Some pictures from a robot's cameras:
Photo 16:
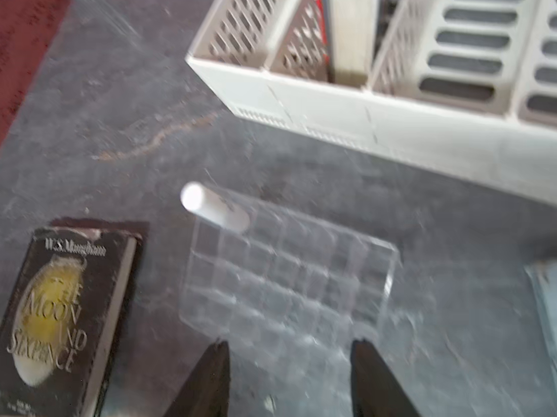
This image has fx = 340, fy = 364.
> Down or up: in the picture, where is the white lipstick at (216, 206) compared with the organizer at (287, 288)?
up
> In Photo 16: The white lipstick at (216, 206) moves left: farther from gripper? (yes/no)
yes
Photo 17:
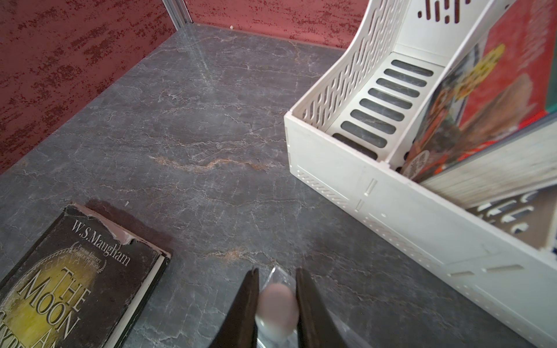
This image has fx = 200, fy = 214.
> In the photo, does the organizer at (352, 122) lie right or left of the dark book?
right
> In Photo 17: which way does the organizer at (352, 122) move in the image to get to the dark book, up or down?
down
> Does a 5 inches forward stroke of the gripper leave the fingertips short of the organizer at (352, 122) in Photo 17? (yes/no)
yes
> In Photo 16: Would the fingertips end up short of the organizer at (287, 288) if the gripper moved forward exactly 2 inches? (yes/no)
yes
